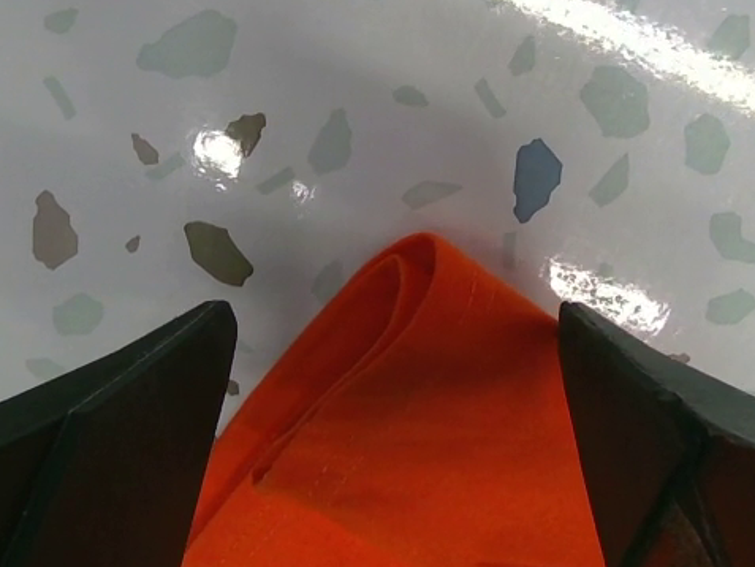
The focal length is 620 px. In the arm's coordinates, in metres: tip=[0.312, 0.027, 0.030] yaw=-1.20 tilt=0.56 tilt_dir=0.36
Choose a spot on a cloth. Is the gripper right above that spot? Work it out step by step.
Cloth: pixel (402, 452)
Where the gripper would land: (395, 297)
Error right in the picture ≈ 0.002 m
Error up in the picture ≈ -0.043 m
Picture right, in the arm's axes = (cos(yaw), sin(yaw)) = (cos(-1.20), sin(-1.20)) = (0.362, -0.932)
Picture up, in the arm's axes = (-sin(yaw), cos(yaw)) = (0.932, 0.362)
Move = error right · picture right + error up · picture up = 0.002 · (0.362, -0.932) + (-0.043) · (0.932, 0.362) = (-0.039, -0.017) m
Goal = tip + move = (0.312, 0.027) + (-0.039, -0.017) = (0.273, 0.010) m
Distance to move = √((-0.039)² + (-0.017)²) = 0.043 m
Lined up (within 0.02 m)? 0.043 ≥ 0.02, so no
